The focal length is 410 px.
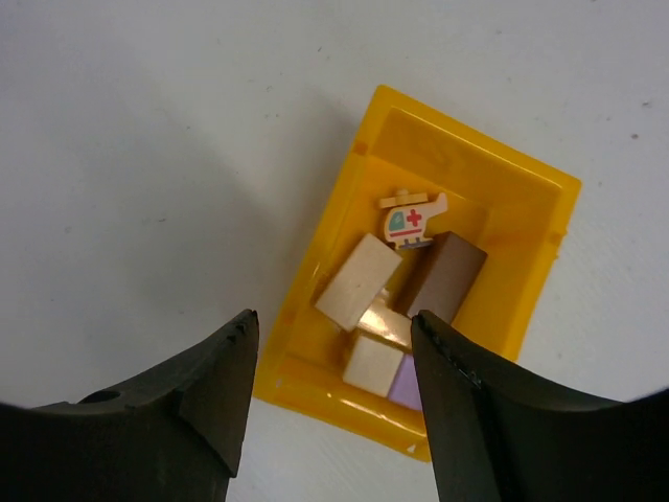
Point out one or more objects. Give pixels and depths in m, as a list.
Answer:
- little flat wooden helicopter [413, 219]: 0.265 m
- small yellow plastic bin [473, 159]: 0.224 m
- small pale wooden cube [372, 365]: 0.240 m
- lilac block [400, 391]: 0.239 m
- long pale tan wooden block [359, 280]: 0.260 m
- dark brown wooden block [447, 277]: 0.251 m

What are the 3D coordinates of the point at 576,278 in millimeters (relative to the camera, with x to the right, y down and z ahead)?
(171, 18, 294)

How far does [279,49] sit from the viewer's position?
27.1 centimetres

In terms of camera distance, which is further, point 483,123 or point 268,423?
point 483,123

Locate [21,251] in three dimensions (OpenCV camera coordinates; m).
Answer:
(-0.194, -0.001, 0.248)

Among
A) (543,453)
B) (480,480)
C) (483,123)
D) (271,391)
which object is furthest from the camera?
(483,123)

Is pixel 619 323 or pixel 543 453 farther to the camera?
pixel 619 323

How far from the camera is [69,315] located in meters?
0.251

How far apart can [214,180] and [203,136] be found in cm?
2.9

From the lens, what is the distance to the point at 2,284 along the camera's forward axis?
24.7 centimetres

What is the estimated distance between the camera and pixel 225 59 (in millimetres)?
266

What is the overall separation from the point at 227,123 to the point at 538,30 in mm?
232

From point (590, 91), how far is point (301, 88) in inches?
8.31

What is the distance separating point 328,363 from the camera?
0.268 metres

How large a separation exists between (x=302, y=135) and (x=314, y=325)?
125mm

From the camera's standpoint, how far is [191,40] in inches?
10.37

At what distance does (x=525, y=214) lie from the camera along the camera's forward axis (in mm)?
241

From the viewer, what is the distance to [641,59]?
0.998ft
